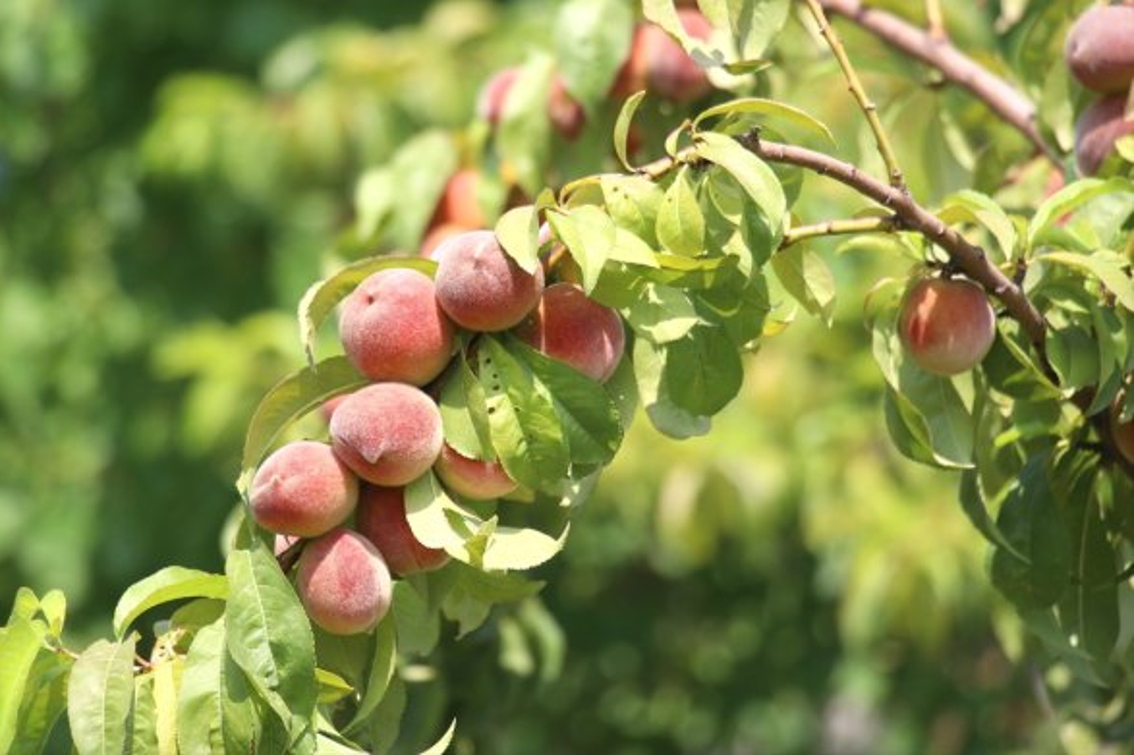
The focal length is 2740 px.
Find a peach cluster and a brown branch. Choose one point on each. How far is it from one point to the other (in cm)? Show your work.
Peach cluster: pixel (404, 423), depth: about 137.2 cm
Brown branch: pixel (937, 60), depth: about 183.4 cm
Gap across the image: about 41.0 cm
Depth gap = 183.4 - 137.2 = 46.2 cm
Distance = sqrt(gap across the image^2 + depth gap^2) = sqrt(41.0^2 + 46.2^2) = 61.8 cm
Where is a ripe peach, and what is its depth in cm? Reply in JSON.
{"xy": [396, 327], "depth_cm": 138.6}
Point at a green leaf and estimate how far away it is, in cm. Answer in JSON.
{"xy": [269, 630], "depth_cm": 130.7}
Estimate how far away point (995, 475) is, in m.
1.571
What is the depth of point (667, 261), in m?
1.377
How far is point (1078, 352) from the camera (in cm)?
145.2
